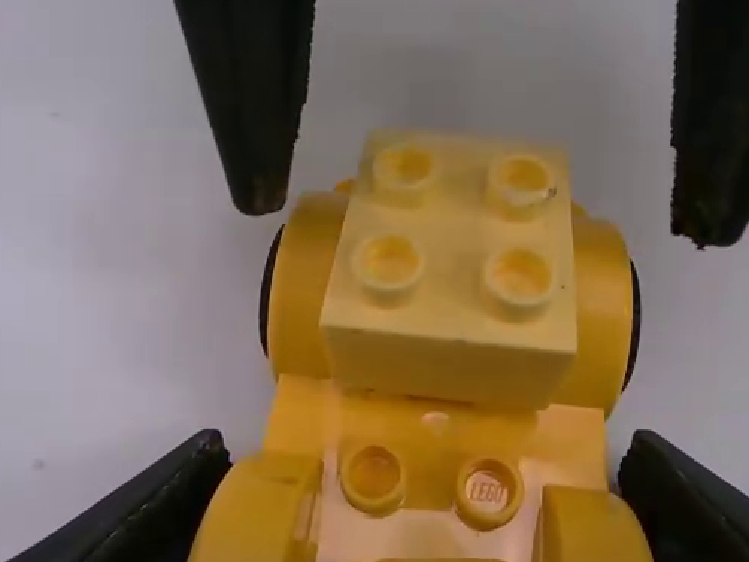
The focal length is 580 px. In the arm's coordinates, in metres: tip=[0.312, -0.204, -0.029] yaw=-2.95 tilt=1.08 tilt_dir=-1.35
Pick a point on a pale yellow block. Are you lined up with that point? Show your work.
Pale yellow block: at (448, 278)
Spot straight below the gripper: (422, 463)
Gap right in the image ≈ 0.004 m
Gap up in the image ≈ 0.016 m
Image right, in the arm's axes = (cos(yaw), sin(yaw)) = (cos(-2.95), sin(-2.95)) = (-0.982, -0.190)
Image up, in the arm's axes = (-sin(yaw), cos(yaw)) = (0.190, -0.982)
Move = gap right × image right + gap up × image up = 0.004 × (-0.982, -0.190) + 0.016 × (0.190, -0.982) = (-0.001, -0.016) m
Target = tip + move = (0.312, -0.204) + (-0.001, -0.016) = (0.311, -0.220) m
Distance to move = √((-0.001)² + (-0.016)²) = 0.016 m
Lined up (within 0.02 m)? 0.016 < 0.02, so yes
